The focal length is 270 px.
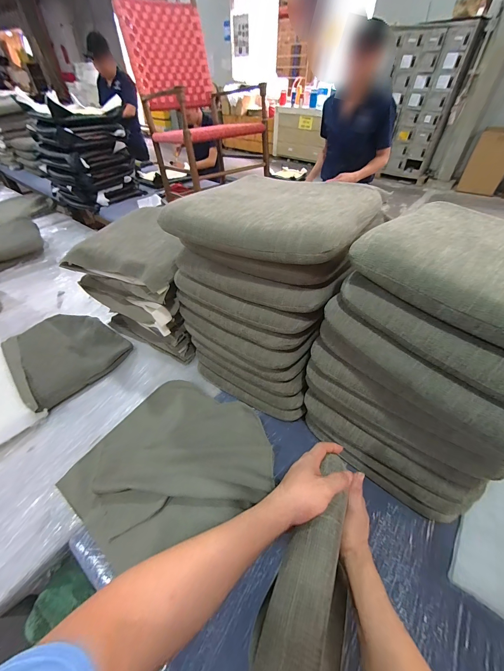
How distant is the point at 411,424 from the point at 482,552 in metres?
0.385

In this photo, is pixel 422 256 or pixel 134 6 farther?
pixel 134 6

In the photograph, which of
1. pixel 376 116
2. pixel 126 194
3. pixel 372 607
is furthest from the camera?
pixel 126 194

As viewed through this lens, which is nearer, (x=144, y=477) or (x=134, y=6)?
(x=144, y=477)

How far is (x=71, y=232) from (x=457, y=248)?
2235mm

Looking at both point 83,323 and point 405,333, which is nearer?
point 405,333

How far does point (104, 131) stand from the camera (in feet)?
5.566

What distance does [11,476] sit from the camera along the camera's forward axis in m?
0.787

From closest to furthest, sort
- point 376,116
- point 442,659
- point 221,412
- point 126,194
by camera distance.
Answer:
point 442,659
point 221,412
point 376,116
point 126,194

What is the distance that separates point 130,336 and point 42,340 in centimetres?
31.7

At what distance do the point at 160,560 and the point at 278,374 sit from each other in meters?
0.490

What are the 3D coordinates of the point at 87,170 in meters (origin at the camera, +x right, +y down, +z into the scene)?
(-1.037, -1.037, 1.696)

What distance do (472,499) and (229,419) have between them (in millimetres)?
642

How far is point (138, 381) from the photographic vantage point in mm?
1028

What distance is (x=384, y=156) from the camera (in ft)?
4.972

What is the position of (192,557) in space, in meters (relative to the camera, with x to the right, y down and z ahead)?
(-0.071, 0.266, 0.322)

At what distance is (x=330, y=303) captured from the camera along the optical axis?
553 mm

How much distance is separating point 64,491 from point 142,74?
1.925m

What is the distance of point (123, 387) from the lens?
1006 millimetres

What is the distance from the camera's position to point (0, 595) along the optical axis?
1.981 feet

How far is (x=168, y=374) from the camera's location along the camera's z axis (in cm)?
104.3

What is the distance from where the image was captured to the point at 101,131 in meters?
1.687

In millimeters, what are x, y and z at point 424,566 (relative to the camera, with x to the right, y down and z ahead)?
(402, 538, 626)
